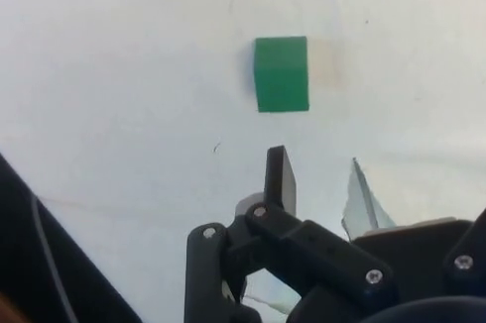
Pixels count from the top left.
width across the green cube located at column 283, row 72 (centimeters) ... 4.9
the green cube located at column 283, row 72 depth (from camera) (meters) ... 0.541
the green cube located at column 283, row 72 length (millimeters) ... 69
